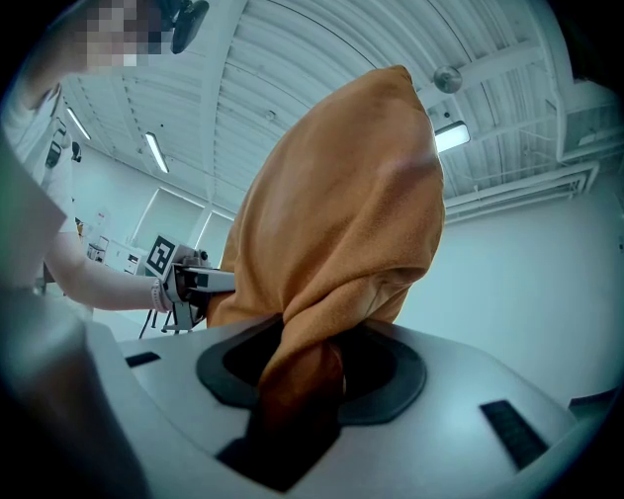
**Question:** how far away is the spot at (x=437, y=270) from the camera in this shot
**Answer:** 163.8 cm

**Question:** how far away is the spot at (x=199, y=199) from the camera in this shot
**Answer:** 347.5 cm

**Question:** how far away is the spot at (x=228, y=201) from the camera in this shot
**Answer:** 365.9 cm

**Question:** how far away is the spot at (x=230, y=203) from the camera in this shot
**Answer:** 371.3 cm

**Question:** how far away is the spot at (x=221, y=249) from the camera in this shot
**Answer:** 380.7 cm

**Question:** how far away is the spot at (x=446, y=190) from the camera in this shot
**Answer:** 153.4 cm

